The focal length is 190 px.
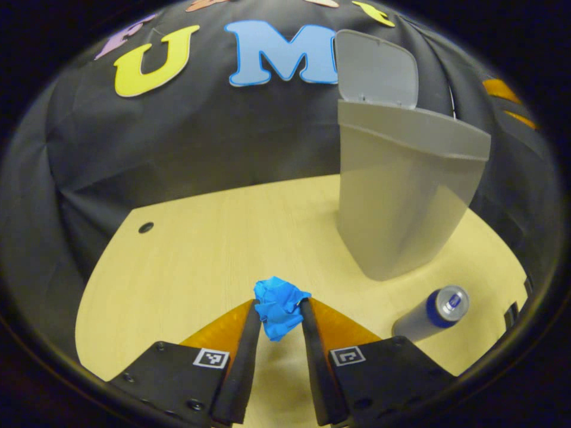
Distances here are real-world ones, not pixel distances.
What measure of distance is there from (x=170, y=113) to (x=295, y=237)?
1.706ft

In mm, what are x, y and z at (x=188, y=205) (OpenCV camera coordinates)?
(-304, -33, 544)

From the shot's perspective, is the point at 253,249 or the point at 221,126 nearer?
the point at 253,249

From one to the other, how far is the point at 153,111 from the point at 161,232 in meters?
0.410

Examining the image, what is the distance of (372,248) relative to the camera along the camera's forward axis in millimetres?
274

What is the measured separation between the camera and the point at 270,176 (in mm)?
606

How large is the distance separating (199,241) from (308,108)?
0.502 metres

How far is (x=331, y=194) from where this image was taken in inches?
21.56

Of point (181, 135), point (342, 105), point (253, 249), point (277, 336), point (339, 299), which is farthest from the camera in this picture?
point (181, 135)

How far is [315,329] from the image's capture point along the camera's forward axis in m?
0.094

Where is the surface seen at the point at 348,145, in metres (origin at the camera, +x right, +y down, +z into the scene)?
(0.100, -0.122, 0.270)

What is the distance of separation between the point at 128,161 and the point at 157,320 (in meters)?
0.545

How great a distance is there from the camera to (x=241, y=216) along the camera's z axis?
0.482m

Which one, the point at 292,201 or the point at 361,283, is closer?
the point at 361,283

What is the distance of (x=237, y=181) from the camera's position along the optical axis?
59.3 cm

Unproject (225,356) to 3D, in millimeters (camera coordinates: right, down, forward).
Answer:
(-26, 71, 58)

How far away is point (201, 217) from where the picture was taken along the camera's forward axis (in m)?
0.486

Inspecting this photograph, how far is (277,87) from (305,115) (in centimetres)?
12.5

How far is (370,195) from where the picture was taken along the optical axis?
0.252 m

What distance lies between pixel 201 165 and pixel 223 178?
0.088 meters

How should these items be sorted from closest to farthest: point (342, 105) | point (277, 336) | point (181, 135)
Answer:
1. point (277, 336)
2. point (342, 105)
3. point (181, 135)

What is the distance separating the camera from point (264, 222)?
457 mm

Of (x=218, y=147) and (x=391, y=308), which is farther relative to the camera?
(x=218, y=147)
